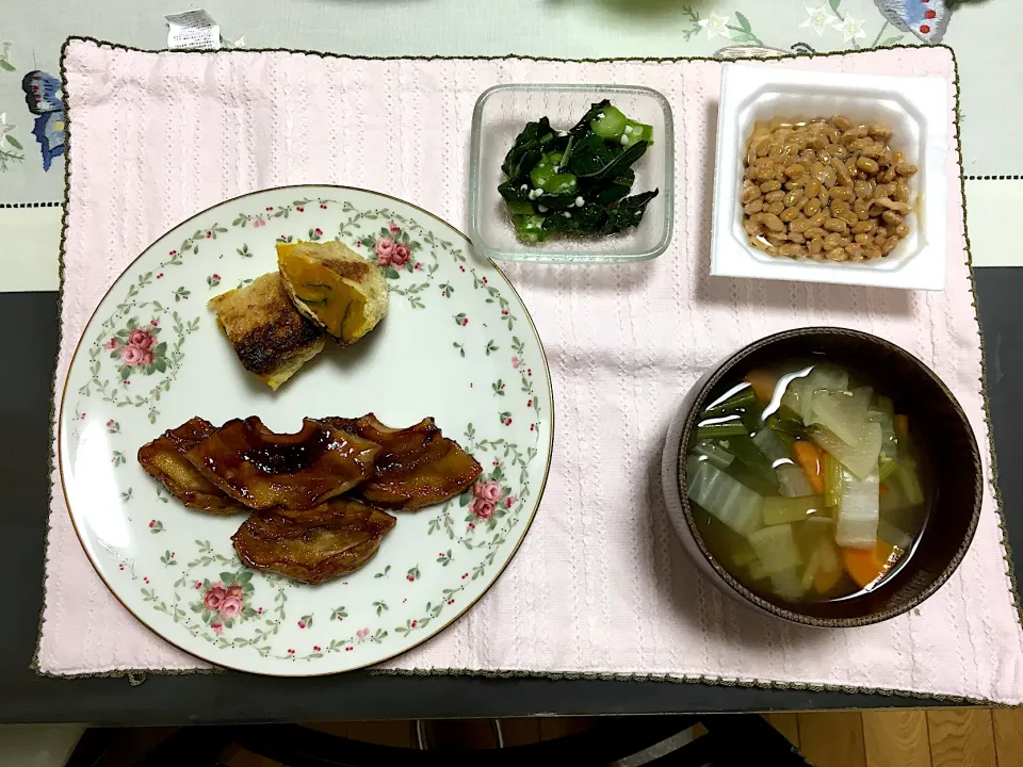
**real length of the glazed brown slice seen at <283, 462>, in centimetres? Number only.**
7.5

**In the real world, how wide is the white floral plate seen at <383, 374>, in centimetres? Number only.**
21.1

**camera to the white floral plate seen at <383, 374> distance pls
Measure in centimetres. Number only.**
41.8

